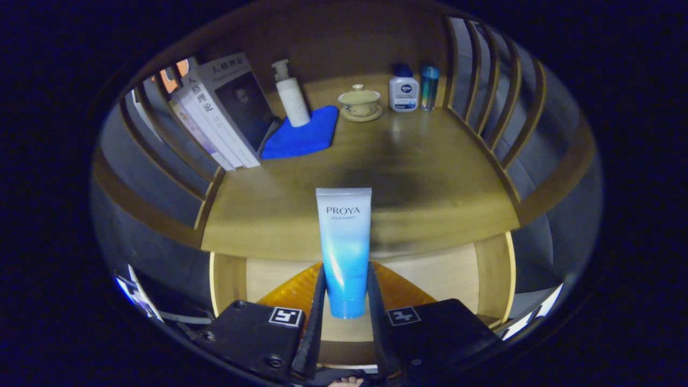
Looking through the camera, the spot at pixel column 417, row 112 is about 33.1 centimetres away.
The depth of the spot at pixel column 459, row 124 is 28.7 centimetres.
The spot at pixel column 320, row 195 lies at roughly 11.0 centimetres from the camera.
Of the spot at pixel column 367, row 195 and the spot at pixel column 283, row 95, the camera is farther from the spot at pixel column 283, row 95.
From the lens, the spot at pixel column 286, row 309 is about 6.2 centimetres away.
